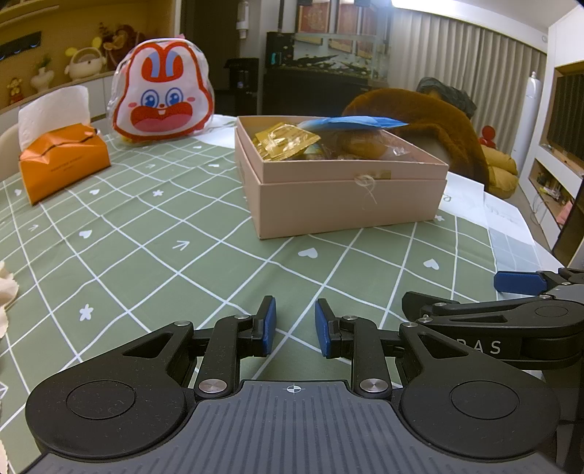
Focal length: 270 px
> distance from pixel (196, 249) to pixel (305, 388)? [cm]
17.8 cm
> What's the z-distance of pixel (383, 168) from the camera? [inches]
8.9 in
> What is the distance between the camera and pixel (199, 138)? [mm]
472 mm
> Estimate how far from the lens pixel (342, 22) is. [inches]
100.4 in
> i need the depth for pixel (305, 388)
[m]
0.061 m
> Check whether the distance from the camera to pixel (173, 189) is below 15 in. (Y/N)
Y
